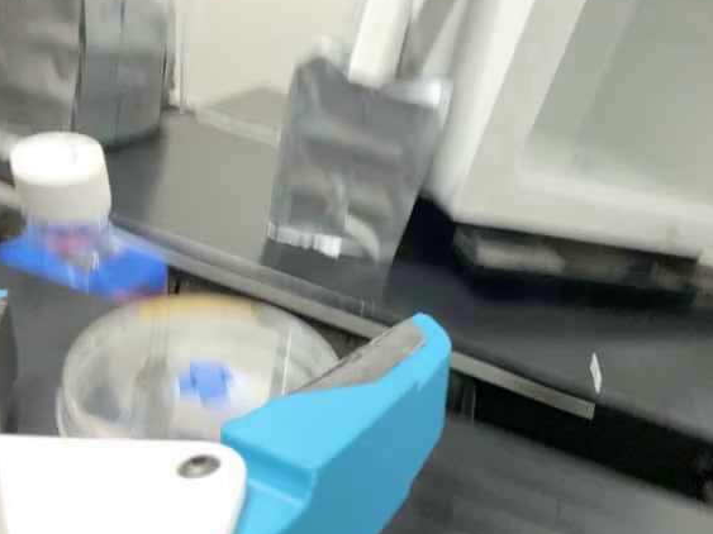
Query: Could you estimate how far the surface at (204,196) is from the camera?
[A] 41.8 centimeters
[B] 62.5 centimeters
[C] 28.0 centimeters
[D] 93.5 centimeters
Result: [A] 41.8 centimeters
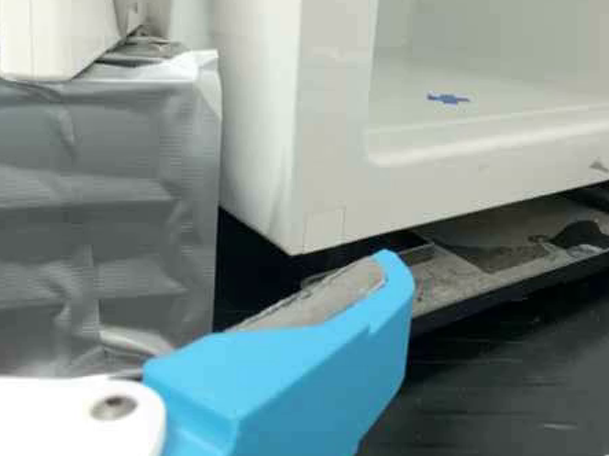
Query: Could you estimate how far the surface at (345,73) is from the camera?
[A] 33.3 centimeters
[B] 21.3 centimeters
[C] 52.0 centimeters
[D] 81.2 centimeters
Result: [B] 21.3 centimeters
